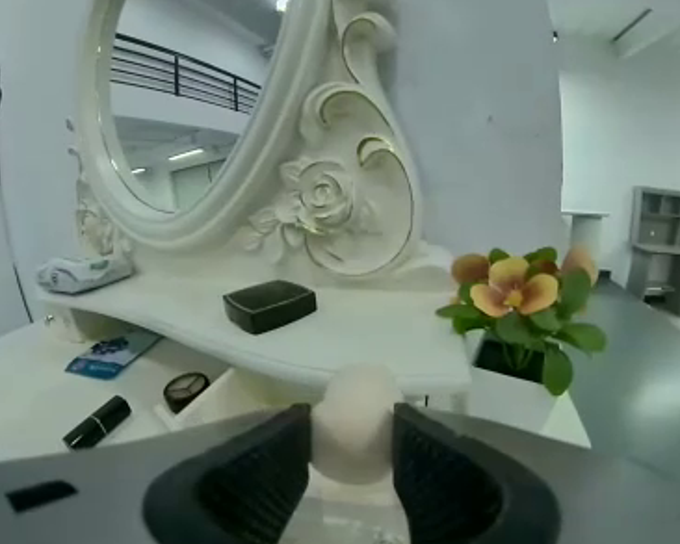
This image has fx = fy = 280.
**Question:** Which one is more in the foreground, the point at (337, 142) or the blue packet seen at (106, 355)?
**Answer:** The point at (337, 142).

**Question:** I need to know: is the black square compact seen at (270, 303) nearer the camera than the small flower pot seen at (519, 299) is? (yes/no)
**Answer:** No.

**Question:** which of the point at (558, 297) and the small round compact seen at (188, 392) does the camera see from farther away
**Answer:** The small round compact seen at (188, 392) lies farther out.

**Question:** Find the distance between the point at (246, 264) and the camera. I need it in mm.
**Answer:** That's 335 mm.

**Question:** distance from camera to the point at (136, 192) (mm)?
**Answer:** Its depth is about 412 mm.

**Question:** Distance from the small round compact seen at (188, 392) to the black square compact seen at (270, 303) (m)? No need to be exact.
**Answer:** Approximately 0.14 m.

